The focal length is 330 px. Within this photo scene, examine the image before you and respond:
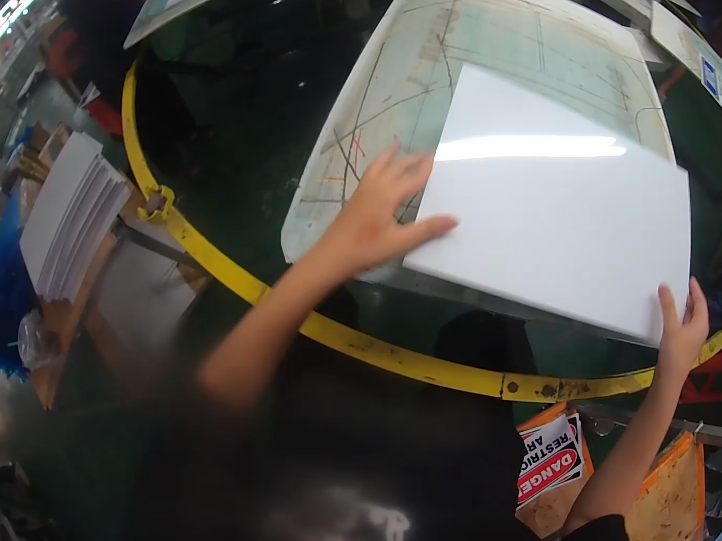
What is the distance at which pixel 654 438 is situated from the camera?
20.6cm

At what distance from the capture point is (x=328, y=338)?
1.596 ft

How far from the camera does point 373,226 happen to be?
0.854ft

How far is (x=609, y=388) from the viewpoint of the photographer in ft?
1.36

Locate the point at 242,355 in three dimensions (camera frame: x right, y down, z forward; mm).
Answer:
(-107, 74, 270)

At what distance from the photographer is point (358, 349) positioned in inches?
18.81

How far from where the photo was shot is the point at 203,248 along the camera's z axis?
1.782 feet

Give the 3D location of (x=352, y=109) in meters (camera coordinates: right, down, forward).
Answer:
(-0.017, -0.221, 0.410)

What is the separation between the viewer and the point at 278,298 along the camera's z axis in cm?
27.3

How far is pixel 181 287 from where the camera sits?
1091mm

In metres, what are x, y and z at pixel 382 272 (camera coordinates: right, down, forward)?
(0.023, 0.003, 0.353)

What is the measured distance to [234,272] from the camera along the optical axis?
0.52 m
